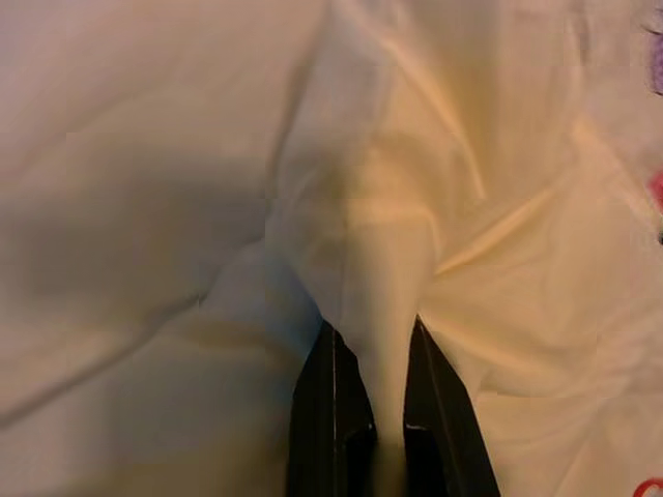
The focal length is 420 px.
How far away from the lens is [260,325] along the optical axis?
92 millimetres

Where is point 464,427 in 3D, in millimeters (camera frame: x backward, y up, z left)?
(-67, -29, -21)

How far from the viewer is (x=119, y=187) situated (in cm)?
9.5

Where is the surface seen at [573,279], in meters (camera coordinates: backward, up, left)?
(-0.129, -0.010, -0.075)

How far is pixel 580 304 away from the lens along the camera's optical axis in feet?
0.43

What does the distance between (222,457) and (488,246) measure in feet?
0.26

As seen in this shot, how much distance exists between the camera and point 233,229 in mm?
97

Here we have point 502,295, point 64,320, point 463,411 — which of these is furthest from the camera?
point 502,295

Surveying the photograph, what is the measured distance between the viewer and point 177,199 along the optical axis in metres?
0.10

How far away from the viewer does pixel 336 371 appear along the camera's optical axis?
7.1 centimetres

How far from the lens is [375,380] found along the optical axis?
72mm

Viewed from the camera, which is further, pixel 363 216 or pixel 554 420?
pixel 554 420

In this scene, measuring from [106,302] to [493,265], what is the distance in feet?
0.31

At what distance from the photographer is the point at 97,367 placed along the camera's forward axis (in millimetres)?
87

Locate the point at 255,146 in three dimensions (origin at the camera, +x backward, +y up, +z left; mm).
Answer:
(-96, 23, 17)

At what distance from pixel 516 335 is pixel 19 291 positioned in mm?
122

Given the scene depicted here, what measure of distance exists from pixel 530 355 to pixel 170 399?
95 millimetres

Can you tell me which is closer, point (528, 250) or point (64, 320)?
point (64, 320)

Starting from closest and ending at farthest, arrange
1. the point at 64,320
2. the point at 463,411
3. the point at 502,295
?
the point at 463,411 < the point at 64,320 < the point at 502,295

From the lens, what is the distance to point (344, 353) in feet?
0.24

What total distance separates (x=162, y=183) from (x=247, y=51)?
0.04m

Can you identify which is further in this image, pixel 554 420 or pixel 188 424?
pixel 554 420

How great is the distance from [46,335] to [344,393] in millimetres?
64
